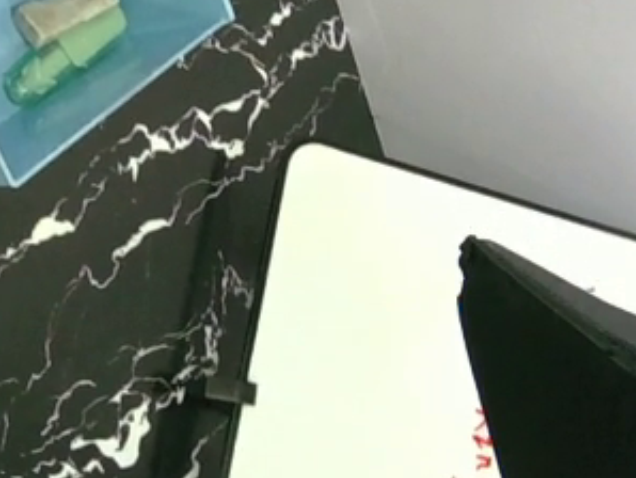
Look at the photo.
How distant is the spot at (131, 252) from the spot at (440, 150)? Use centimeters. Round it. Say it as you would aloud.
thirty-two centimetres
The spot at (440, 150) vs the spot at (131, 252), which is nearer the lens?
the spot at (131, 252)
From where this photo was taken, how far away is the spot at (88, 363)? Use centimeters. Round it. Say it as you would aloud.
forty-four centimetres
Tell me the distance from the viewpoint to the spot at (169, 342). Use centimeters. Round it. Say it as you would aloud.
forty-nine centimetres
How far from the camera would you say the spot at (541, 120) is? Use centimeters. Round it. Say it as you would aloud.
sixty-four centimetres
From where this photo was taken, how far away is the spot at (398, 45)? Use centimeters. Round it. Say it as you would aloud.
sixty-six centimetres
Distance of the spot at (257, 146) from the lens? Use centimeters. Round it. Say it as you would aloud.
fifty-seven centimetres
